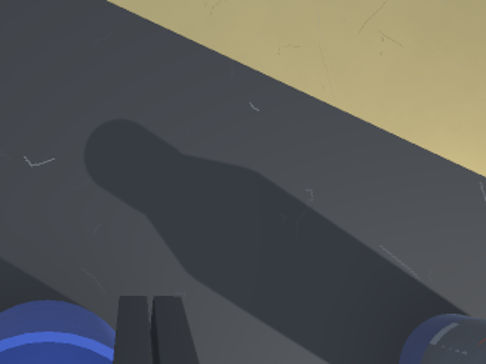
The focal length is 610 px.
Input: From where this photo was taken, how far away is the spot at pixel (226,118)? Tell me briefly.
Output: It's 11.1 inches away.
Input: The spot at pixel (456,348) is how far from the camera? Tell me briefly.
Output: Its depth is about 10.7 inches.
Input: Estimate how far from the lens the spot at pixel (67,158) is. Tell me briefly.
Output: Approximately 10.2 inches.
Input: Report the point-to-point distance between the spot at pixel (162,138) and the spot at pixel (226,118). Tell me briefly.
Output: They're about 1.2 inches apart.
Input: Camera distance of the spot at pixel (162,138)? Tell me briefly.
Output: Roughly 10.7 inches.
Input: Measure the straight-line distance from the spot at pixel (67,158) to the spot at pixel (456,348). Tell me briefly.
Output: I'd say 6.9 inches.
